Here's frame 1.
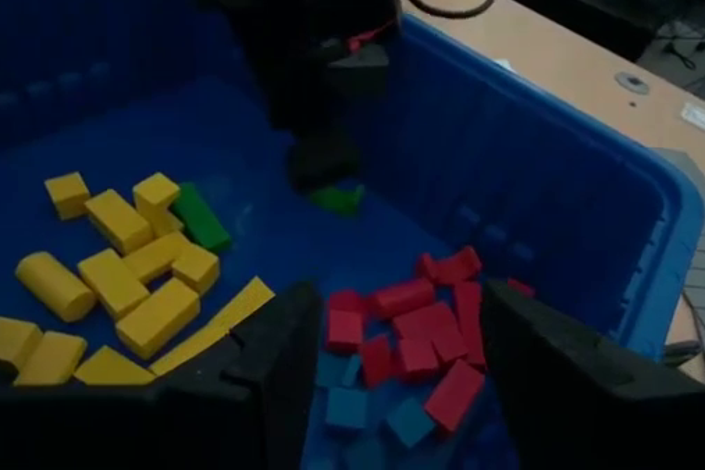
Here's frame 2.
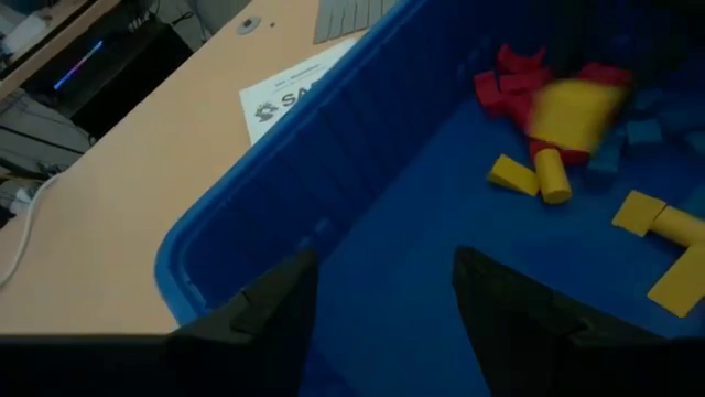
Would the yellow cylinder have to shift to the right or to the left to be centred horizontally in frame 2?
left
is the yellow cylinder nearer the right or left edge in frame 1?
left
